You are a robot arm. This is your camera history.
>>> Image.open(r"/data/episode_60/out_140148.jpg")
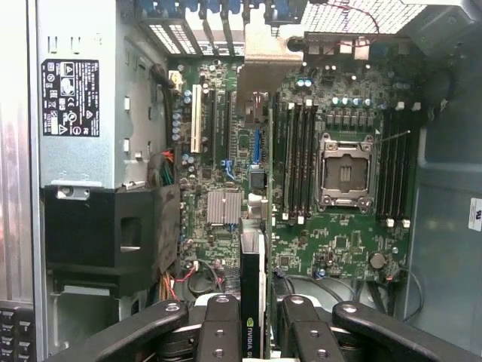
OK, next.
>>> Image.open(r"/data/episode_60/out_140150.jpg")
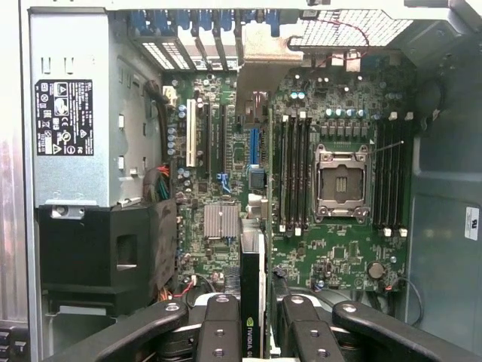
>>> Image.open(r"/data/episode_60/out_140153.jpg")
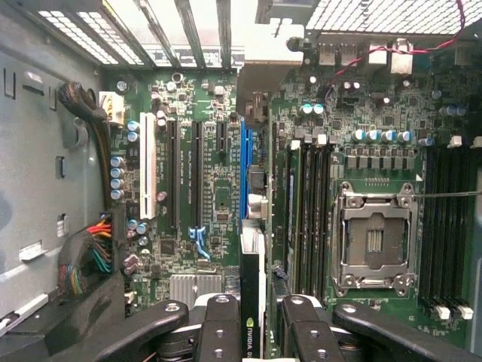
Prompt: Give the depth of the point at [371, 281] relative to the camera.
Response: I'd estimate 26.0 centimetres.

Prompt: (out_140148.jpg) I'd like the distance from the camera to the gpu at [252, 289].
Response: It's 12.4 centimetres away.

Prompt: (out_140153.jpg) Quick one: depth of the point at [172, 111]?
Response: Estimated at 25.0 centimetres.

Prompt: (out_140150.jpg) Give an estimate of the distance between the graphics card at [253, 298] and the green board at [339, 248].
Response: approx 30.4 centimetres

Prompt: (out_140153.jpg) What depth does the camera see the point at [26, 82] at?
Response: Close to 16.0 centimetres.

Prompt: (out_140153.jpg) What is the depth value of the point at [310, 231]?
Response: Maybe 25.6 centimetres.

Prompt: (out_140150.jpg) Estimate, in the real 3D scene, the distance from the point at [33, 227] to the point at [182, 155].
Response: It's about 18.9 centimetres.

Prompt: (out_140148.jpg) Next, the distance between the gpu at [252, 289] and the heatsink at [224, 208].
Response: Estimated: 27.2 centimetres.

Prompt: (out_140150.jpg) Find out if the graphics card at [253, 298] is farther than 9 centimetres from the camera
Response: yes

